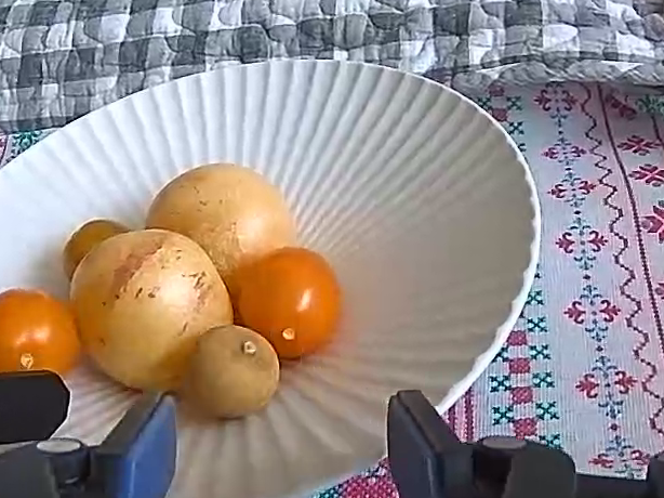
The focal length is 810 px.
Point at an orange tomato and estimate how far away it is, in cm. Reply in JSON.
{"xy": [283, 291], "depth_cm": 23.5}
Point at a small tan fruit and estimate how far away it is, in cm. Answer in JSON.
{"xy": [235, 369], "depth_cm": 21.2}
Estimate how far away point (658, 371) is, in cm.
21.7
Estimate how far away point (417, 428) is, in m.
0.115
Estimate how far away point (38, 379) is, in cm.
19.7
